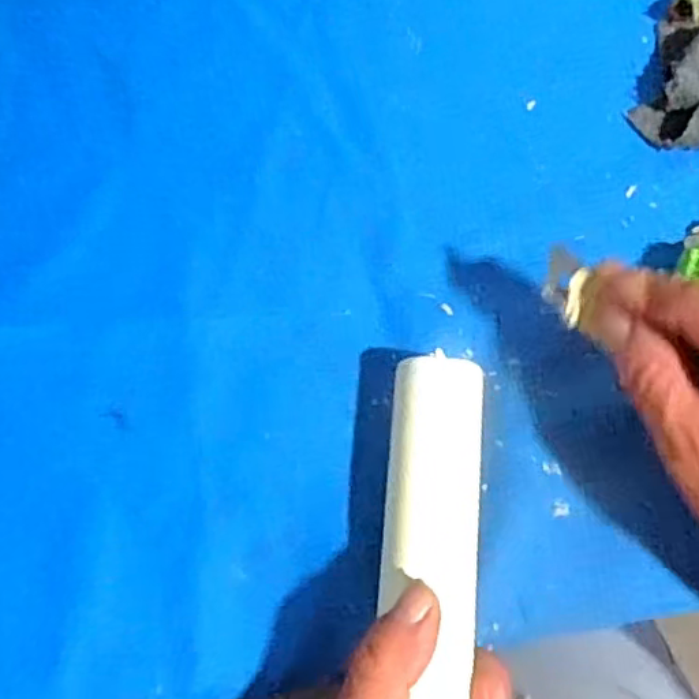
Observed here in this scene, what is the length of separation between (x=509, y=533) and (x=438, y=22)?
25.0 cm

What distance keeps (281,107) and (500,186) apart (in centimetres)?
11.4

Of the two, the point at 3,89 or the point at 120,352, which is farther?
the point at 3,89

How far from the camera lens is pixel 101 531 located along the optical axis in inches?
12.89

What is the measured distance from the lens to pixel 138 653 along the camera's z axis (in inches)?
12.35

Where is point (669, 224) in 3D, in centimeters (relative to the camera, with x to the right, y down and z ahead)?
(14.9, -5.8, 35.0)

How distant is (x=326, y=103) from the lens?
374mm

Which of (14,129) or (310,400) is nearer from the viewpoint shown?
(310,400)

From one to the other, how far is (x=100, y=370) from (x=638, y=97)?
283 mm

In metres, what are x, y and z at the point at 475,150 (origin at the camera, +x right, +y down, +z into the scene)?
(0.060, -0.095, 0.363)

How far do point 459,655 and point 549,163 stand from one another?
0.218 metres

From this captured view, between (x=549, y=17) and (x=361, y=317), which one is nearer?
(x=361, y=317)

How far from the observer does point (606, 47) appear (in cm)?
37.7

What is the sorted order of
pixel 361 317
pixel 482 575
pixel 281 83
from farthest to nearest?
pixel 281 83, pixel 361 317, pixel 482 575

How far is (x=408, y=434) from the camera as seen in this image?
0.303m

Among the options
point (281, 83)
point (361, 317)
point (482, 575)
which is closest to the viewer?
point (482, 575)

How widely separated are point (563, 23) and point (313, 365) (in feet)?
0.716

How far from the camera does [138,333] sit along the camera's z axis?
34.7 cm

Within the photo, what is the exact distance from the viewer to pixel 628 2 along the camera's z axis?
0.383 metres

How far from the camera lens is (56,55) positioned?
1.272 ft

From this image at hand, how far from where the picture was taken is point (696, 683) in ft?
2.982

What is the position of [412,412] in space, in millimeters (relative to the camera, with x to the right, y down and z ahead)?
(25, 24, 304)

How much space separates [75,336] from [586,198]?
0.782 ft
